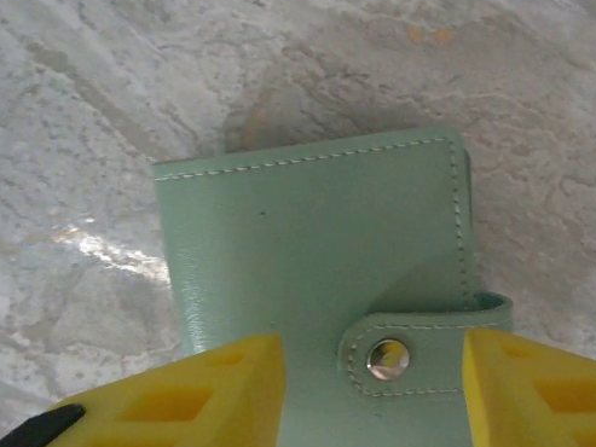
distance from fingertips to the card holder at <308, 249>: 0.028 m
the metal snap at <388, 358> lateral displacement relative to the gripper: right by 0.004 m
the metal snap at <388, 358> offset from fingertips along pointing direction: 0.012 m
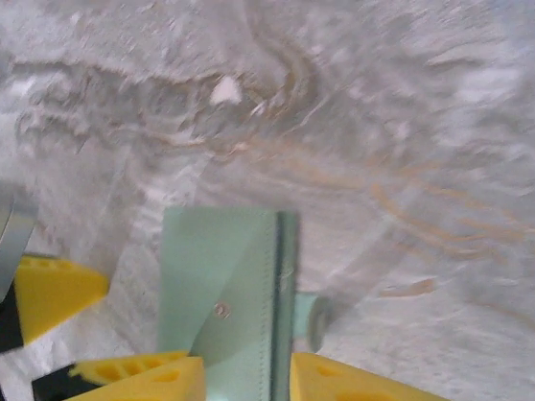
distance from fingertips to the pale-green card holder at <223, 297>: 0.097 m
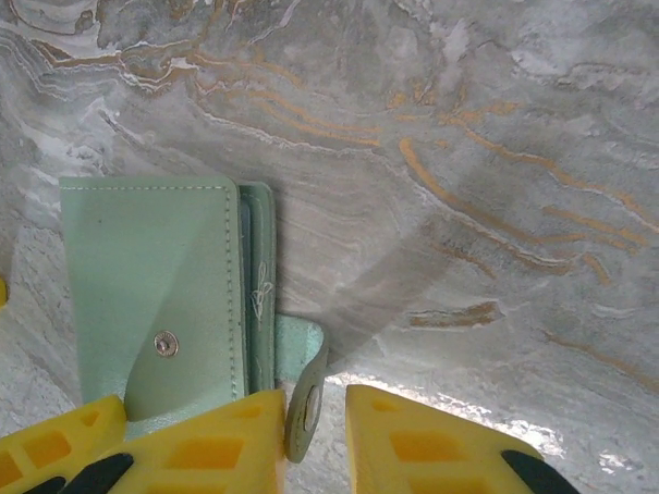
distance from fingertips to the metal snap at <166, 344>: 0.061 m
